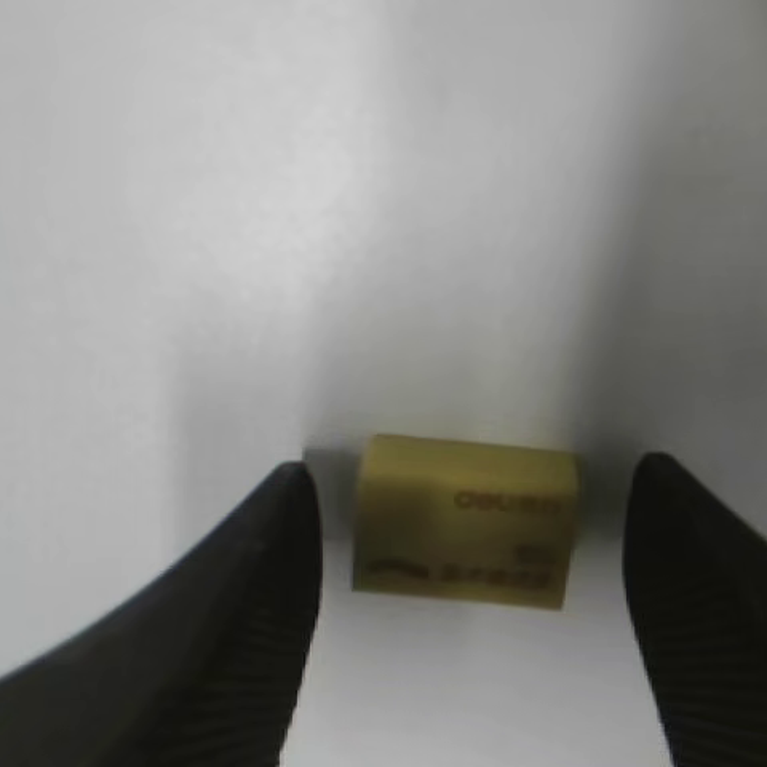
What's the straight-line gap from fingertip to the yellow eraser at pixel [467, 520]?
1.3 cm
